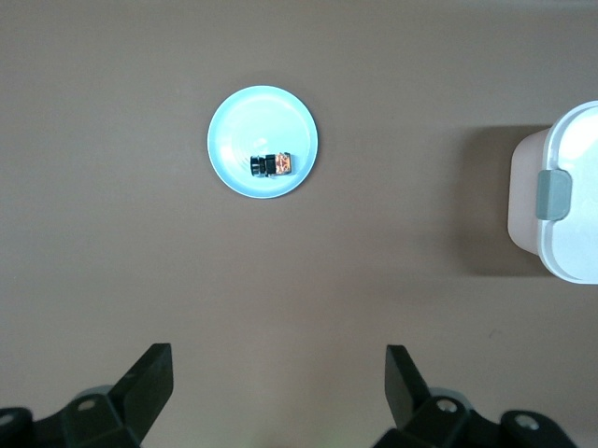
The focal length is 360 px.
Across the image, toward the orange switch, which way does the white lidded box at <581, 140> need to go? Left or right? Left.
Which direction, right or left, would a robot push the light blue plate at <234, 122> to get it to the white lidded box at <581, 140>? Right.
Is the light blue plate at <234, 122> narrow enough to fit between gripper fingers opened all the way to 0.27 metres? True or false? True.
